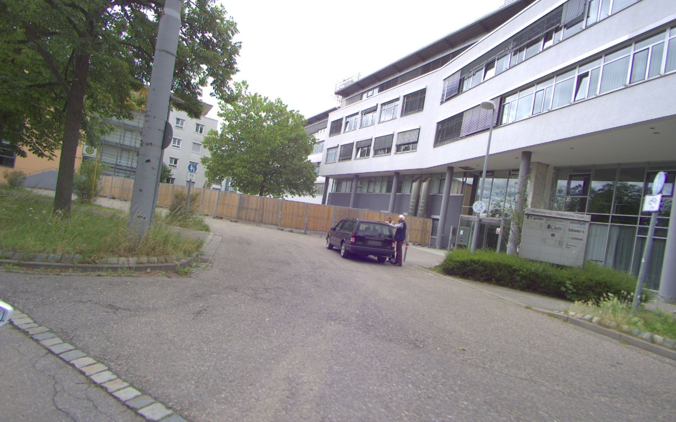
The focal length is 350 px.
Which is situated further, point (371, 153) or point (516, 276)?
point (371, 153)

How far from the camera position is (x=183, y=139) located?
162ft

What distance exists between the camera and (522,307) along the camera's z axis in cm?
793

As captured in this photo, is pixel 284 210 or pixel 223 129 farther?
pixel 223 129

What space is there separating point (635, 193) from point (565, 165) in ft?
26.6

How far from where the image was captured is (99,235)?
6996mm

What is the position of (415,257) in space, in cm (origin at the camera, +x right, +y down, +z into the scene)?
(383, 179, 1746)

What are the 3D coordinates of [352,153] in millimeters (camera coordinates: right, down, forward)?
(1511, -7502, 40566)

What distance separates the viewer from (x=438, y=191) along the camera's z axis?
3061 centimetres

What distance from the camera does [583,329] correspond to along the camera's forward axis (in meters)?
6.41

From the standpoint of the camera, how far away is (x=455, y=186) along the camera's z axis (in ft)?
96.1

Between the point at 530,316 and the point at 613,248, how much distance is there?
16356 millimetres

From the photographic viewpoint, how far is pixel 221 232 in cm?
1600

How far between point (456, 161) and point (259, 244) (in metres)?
17.3

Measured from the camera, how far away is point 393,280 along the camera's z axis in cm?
917

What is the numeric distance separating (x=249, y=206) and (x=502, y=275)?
66.8ft

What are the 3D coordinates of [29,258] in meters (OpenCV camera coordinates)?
(-5.23, 0.62, 5.87)

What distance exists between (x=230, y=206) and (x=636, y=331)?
2573cm

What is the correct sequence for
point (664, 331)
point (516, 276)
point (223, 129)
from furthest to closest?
point (223, 129), point (516, 276), point (664, 331)

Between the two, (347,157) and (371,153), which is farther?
(347,157)

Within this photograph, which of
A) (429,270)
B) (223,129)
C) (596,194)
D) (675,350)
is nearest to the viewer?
(675,350)

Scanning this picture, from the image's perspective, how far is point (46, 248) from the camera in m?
6.28

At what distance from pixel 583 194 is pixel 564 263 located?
1253 cm
